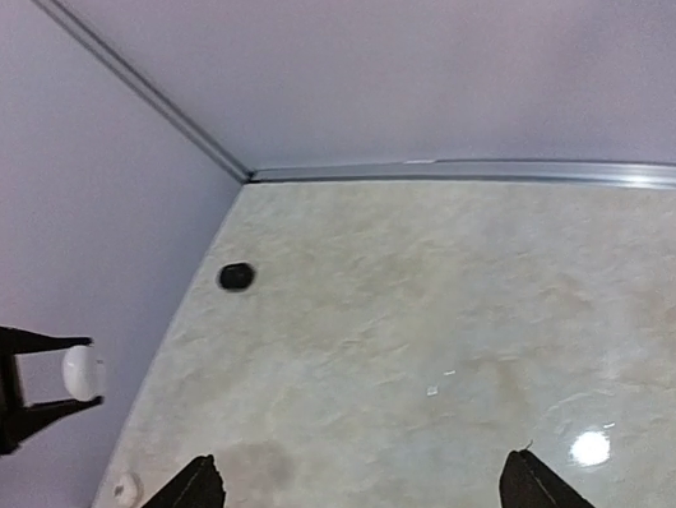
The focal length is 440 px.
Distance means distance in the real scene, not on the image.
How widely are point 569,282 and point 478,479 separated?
0.188 meters

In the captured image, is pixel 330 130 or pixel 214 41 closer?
pixel 214 41

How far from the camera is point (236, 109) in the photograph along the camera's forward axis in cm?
63.5

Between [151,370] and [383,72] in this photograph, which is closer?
[383,72]

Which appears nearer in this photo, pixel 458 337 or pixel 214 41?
pixel 458 337

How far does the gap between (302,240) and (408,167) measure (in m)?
0.175

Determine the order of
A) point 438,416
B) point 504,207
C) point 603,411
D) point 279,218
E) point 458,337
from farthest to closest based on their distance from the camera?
point 279,218, point 504,207, point 458,337, point 438,416, point 603,411

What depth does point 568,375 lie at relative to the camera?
312 mm

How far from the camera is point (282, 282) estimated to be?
580mm

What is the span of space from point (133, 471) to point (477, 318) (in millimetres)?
558

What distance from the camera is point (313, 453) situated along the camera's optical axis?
417mm

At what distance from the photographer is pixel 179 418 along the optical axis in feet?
1.858

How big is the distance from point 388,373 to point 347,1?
1.192 ft

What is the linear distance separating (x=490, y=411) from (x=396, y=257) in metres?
0.208

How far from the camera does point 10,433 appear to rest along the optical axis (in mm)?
225

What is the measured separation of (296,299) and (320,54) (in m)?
0.297

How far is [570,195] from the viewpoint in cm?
39.2

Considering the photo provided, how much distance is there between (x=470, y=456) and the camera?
32.7cm

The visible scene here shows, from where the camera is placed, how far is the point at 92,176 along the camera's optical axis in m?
0.624

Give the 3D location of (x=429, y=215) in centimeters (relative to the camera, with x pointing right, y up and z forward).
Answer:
(10.4, 4.5, 49.0)

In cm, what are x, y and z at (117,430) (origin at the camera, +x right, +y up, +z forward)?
(-40.6, -32.1, 68.4)

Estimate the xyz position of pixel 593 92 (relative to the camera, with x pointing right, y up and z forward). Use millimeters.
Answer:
(232, 148, 331)

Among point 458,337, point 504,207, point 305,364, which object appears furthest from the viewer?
point 305,364
